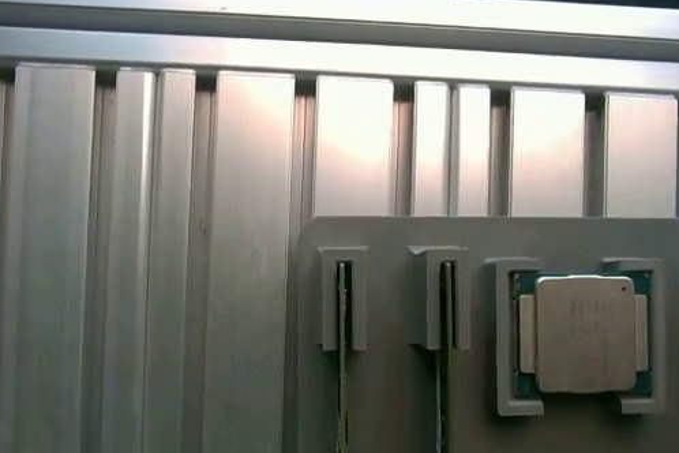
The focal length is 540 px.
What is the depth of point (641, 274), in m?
0.20
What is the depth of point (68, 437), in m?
0.21
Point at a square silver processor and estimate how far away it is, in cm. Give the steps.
Pixel: (585, 313)
Opposite edges: (585, 276), (585, 392)
Size in pixels = 392 - 276 = 116 px
Physical size ≈ 4.3 cm
Distance from the camera = focal length · physical size / size in pixels = 540 · 4.3 / 116 = 20.0 cm
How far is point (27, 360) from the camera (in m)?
0.21
